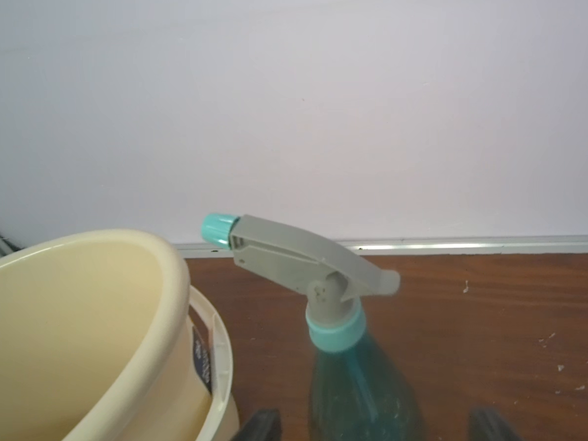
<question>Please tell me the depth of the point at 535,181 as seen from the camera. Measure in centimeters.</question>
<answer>Estimated at 36.2 cm.</answer>
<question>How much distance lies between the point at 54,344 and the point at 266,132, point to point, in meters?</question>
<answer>About 0.288 m apart.</answer>
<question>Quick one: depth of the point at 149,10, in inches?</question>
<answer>Close to 15.8 in.</answer>
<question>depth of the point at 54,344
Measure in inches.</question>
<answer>The point at 54,344 sits about 12.6 in away.</answer>
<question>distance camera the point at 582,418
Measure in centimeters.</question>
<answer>Close to 24.1 cm.</answer>
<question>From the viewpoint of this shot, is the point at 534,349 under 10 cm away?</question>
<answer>No.</answer>
